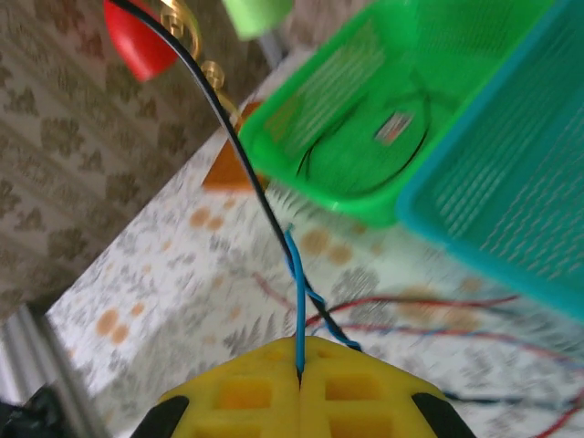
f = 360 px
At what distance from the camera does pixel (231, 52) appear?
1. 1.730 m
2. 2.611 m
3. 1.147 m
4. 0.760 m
4
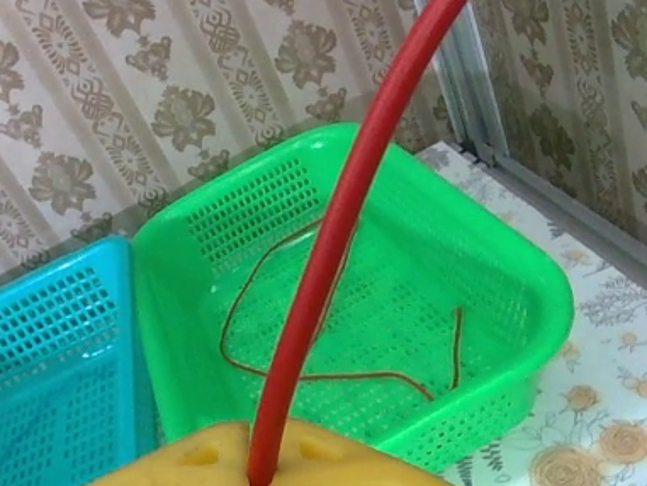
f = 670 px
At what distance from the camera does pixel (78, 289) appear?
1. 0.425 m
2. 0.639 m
2
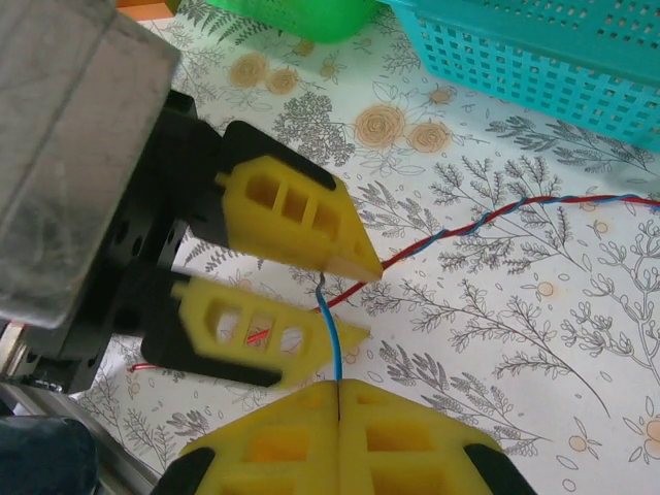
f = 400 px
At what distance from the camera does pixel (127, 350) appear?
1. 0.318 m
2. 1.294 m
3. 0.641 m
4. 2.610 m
1
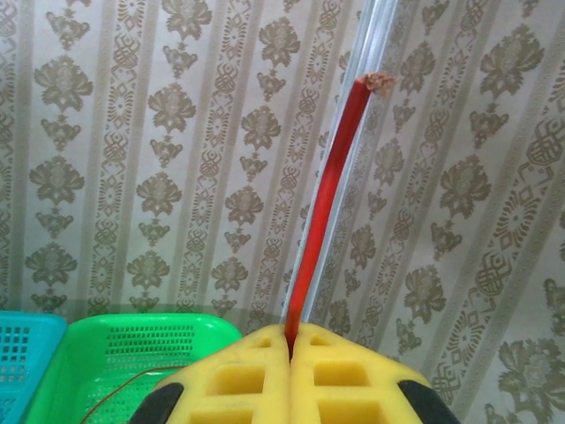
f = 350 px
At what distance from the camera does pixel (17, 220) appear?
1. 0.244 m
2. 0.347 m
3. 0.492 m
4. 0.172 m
3
